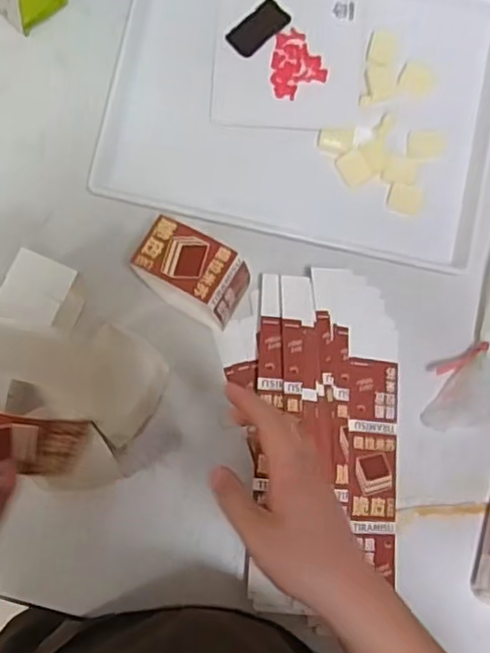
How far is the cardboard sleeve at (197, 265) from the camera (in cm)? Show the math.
Opposite edges: (140, 242), (243, 300)
Actual size ≈ 12.3 cm
Apparent size = √((243 − 140)² + (300 − 242)²) = 118 px
Focal length ≈ 610 px
Depth = focal length × actual size ÷ apparent size = 610 × 12.3 ÷ 118 = 63.6 cm
